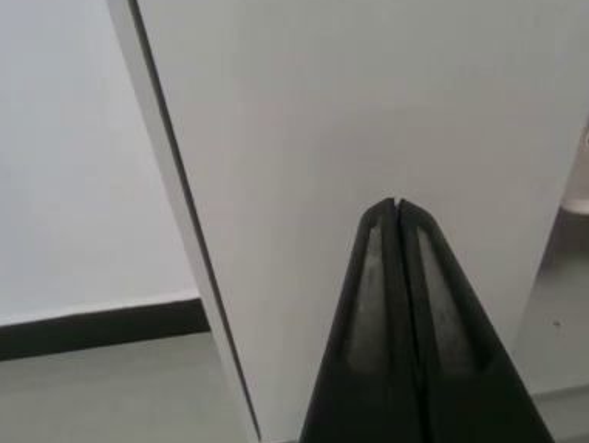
**Looking at this photo, would you say the spot at pixel (181, 103) is nearer to the camera than the spot at pixel (467, 222)? Yes or no?**
yes

**Would you say the spot at pixel (3, 175) or the spot at pixel (308, 24) is farther from the camera?**
spot at pixel (3, 175)

**From where this photo was taken, how far away is the spot at pixel (146, 197) (inches)? Leave out the unit.**
24.8

